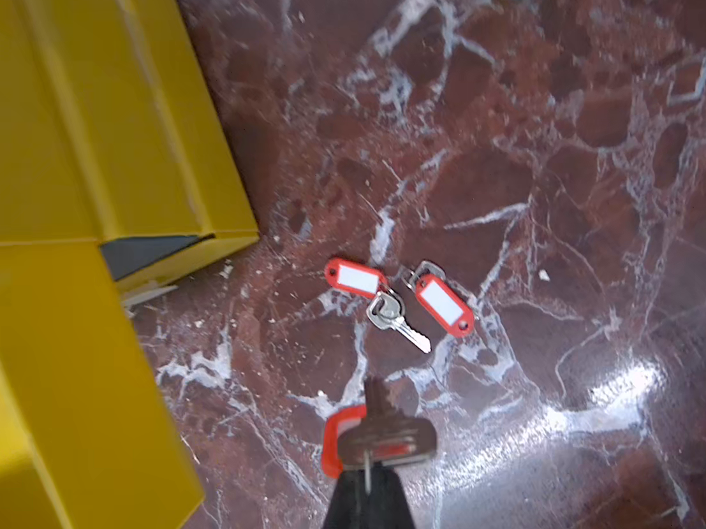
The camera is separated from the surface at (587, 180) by 280 millimetres.
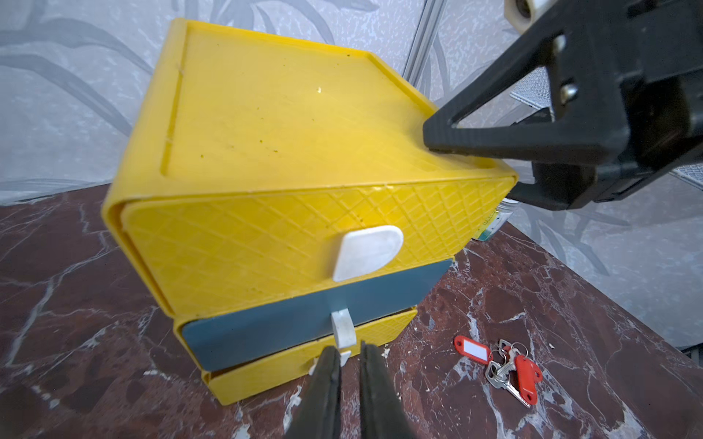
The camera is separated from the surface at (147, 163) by 78 millimetres.
